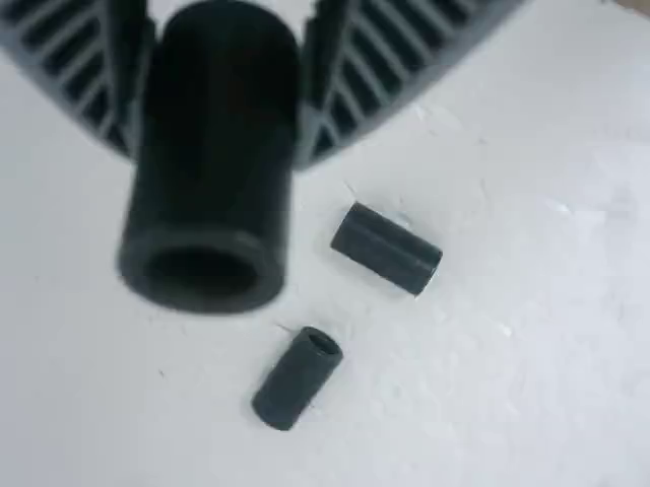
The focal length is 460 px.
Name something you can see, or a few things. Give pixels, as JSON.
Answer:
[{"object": "black sleeve", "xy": [208, 172]}]

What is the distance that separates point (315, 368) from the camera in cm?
28.9

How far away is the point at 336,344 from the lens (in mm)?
301
